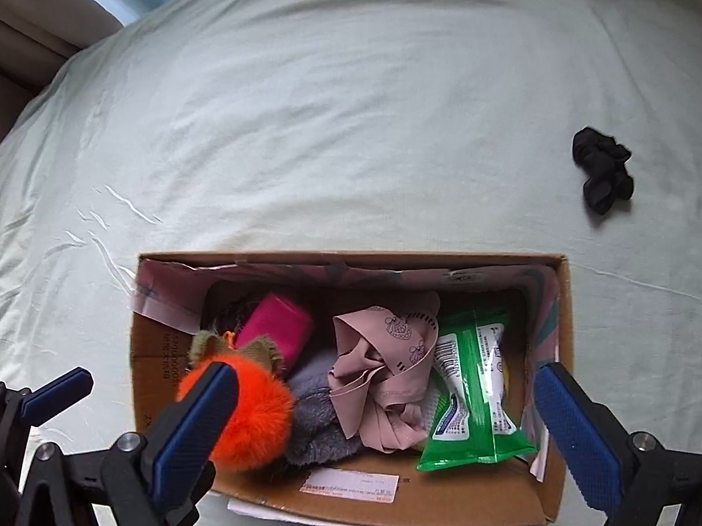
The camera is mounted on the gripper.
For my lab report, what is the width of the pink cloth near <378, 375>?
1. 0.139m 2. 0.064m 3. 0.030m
2
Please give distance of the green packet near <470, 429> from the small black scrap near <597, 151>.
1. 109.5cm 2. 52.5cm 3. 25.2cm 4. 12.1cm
3
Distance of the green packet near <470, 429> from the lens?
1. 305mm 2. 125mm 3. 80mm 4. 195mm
4
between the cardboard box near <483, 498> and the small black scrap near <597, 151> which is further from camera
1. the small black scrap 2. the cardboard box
1
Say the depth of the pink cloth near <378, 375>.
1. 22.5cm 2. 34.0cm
1
